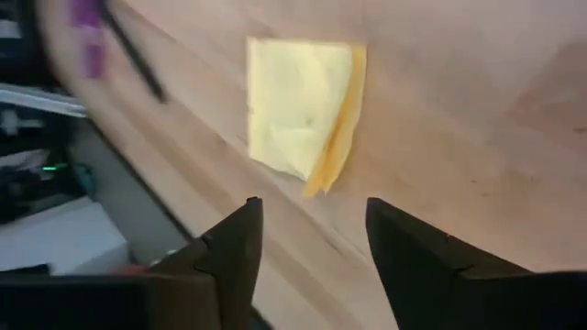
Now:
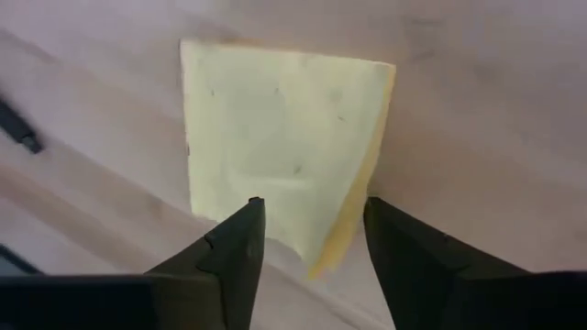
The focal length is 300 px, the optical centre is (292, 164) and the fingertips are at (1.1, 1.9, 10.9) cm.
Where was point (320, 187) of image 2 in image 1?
[320, 133]
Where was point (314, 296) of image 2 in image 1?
[311, 220]
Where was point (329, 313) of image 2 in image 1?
[320, 238]
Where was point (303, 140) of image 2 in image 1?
[311, 102]
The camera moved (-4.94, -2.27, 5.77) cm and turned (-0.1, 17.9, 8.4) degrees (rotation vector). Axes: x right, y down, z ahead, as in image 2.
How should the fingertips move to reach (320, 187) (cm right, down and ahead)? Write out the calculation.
In image 1: (320, 133)
Lens distortion: small
Corrected for the turn = (320, 133) rotated by (0.1, -17.9, -8.4) degrees = (220, 135)
Shift in x = 220 - 320 = -100 px
Pixels from centre = 220 - 292 = -72 px
Depth = (focal length × move right - pixels from centre × move ahead) / shift = (300 × (-4.94) - (-72) × 5.77) / (-100) = (-1482 - (-415.44)) / (-100) = -1066.56 / (-100) = 10.7 cm
Right of the camera = (x - centre x) × depth / focal length = (320 - 292) × 10.7 / 300 = 1.0 cm
Down from the camera = (y - centre y) × depth / focal length = (187 - 164) × 10.7 / 300 = 0.8 cm
From the fingertips = (right, down, depth) - fingertips = (1.0, 0.8, 10.7) - (1.1, 1.9, 10.9) = (-0.1, -1.1, -0.2) cm
Between the fingers? maybe
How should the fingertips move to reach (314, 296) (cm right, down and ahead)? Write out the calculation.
In image 1: (311, 220)
Lens distortion: small
Corrected for the turn = (311, 220) rotated by (0.1, -17.9, -8.4) degrees = (224, 224)
Shift in x = 224 - 314 = -90 px
Pixels from centre = 224 - 292 = -68 px
Depth = (focal length × move right - pixels from centre × move ahead) / shift = (300 × (-4.94) - (-68) × 5.77) / (-90) = (-1482 - (-392.36)) / (-90) = -1089.64 / (-90) = 12.1 cm
Right of the camera = (x - centre x) × depth / focal length = (314 - 292) × 12.1 / 300 = 0.9 cm
Down from the camera = (y - centre y) × depth / focal length = (296 - 164) × 12.1 / 300 = 5.3 cm
From the fingertips = (right, down, depth) - fingertips = (0.9, 5.3, 12.1) - (1.1, 1.9, 10.9) = (-0.2, 3.4, 1.2) cm
Between the fingers? no
